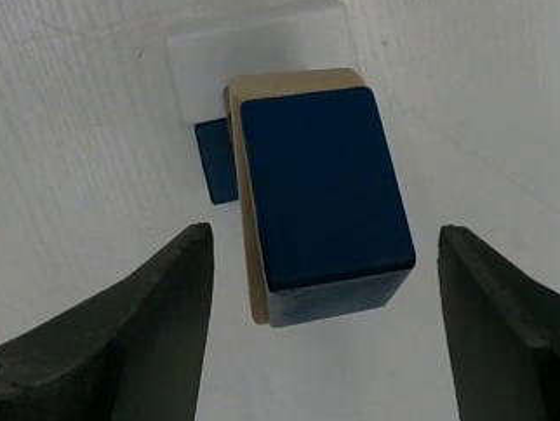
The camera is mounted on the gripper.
Query: depth of the blue block at column 331, row 216
Give it in centimetres. Tell me briefly.
Result: About 13.4 centimetres.
